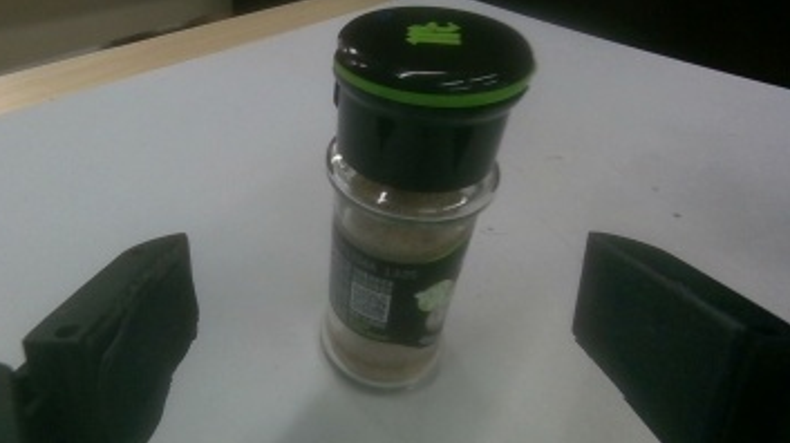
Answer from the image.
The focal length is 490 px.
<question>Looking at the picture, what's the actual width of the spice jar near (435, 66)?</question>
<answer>Approx. 38mm.</answer>
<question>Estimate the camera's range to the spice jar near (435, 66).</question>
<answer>Approx. 97mm.</answer>
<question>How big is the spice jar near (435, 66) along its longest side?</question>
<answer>Approx. 111mm.</answer>
